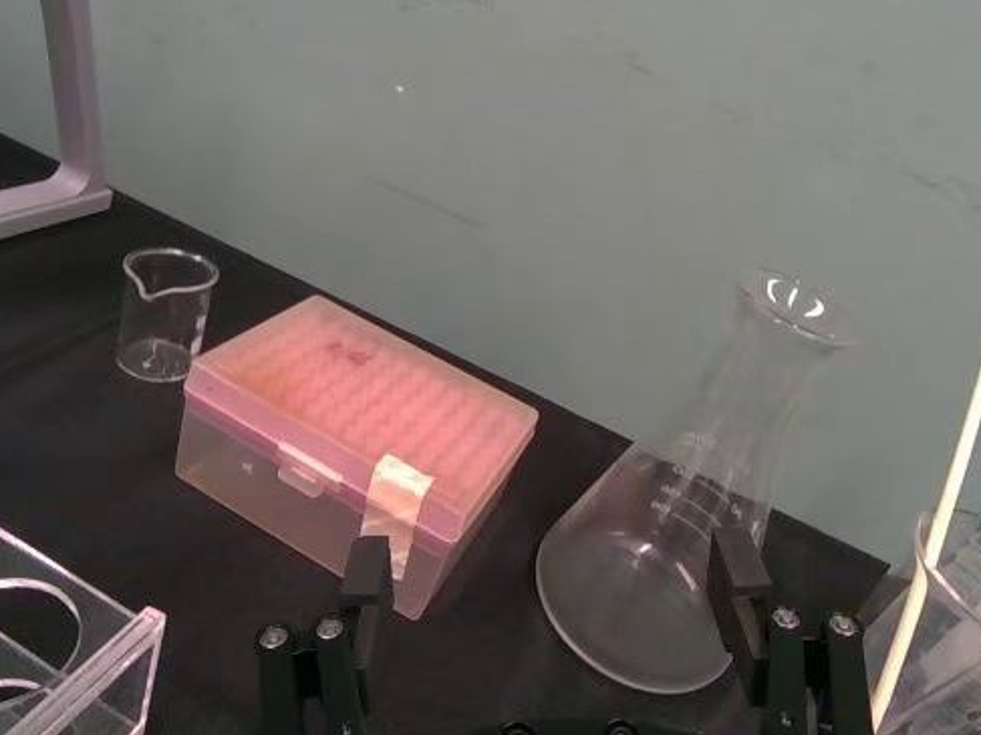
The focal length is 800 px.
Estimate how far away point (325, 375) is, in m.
0.310
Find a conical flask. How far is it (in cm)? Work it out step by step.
Pixel: (657, 552)
Edges: (608, 677), (757, 275)
Span in pixels = √((757 - 608)² + (677 - 275)²) = 429 px
Physical span ≈ 15.4 cm
Distance = focal length · physical span / span in pixels = 800 · 15.4 / 429 = 28.7 cm
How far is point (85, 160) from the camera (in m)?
0.440
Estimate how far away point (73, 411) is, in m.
0.318
